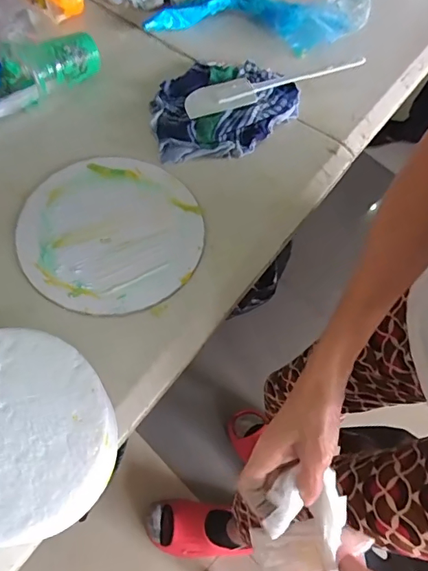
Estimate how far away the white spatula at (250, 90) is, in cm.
53.4
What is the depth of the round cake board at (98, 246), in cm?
47.5
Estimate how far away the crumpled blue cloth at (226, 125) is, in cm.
52.9
